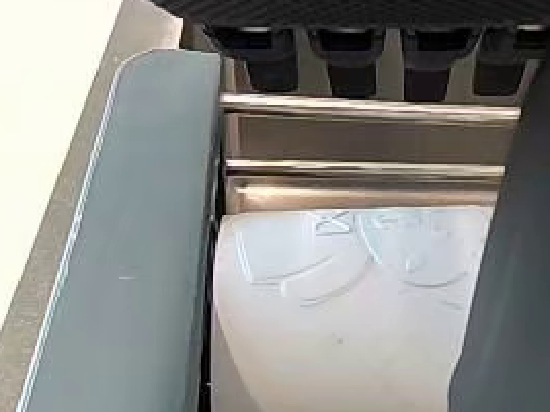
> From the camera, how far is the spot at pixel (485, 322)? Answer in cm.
6.8cm.
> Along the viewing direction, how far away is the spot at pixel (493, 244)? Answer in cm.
6.7cm.
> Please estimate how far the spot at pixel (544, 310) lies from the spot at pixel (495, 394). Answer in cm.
1.4cm.
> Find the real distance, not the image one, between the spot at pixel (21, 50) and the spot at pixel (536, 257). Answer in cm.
25.3cm.
